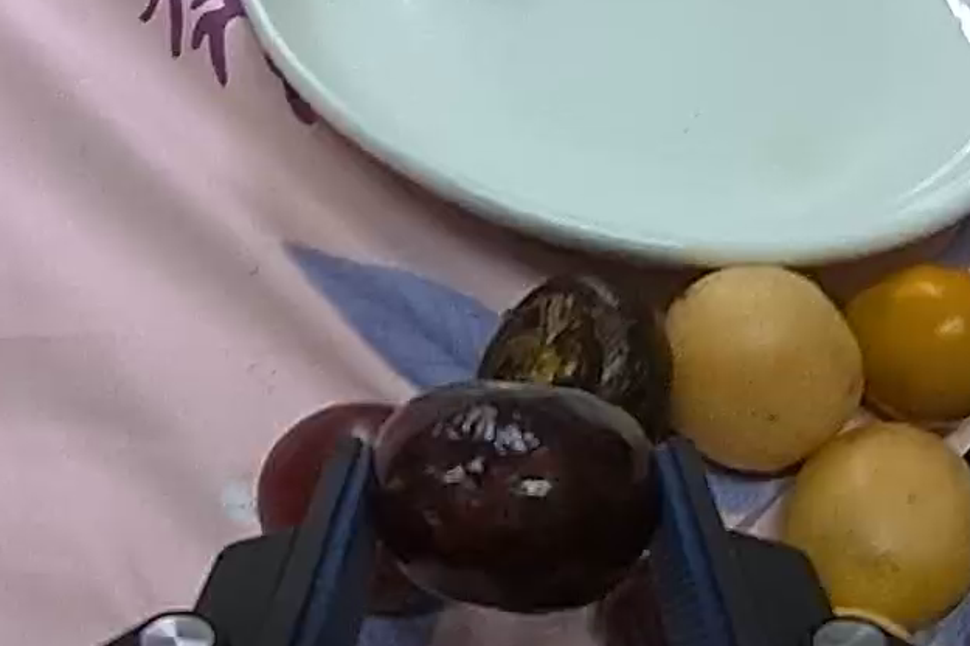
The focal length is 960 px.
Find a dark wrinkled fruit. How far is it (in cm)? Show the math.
Location: (512, 497)
Opposite edges: (373, 496), (655, 496)
Apparent size = 655 − 373 = 282 px
Physical size ≈ 3.2 cm
Distance = focal length × physical size ÷ apparent size = 960 × 3.2 ÷ 282 = 10.9 cm
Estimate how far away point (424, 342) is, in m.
0.218
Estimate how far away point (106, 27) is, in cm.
27.4
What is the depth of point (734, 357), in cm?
18.4
